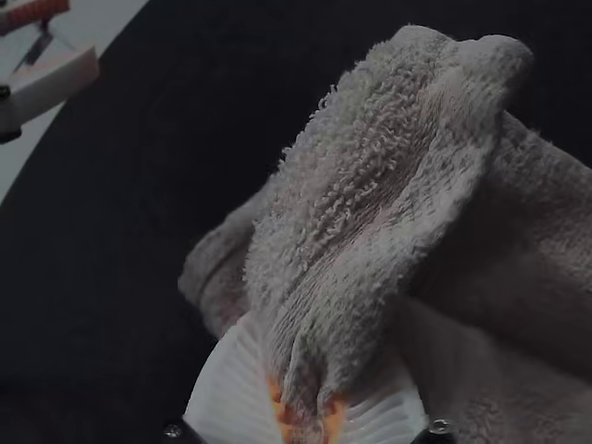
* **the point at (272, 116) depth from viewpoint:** 240mm
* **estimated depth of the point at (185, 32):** 311mm
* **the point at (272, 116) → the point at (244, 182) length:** 37mm
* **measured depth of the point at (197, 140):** 259mm
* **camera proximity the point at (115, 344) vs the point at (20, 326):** The point at (115, 344)
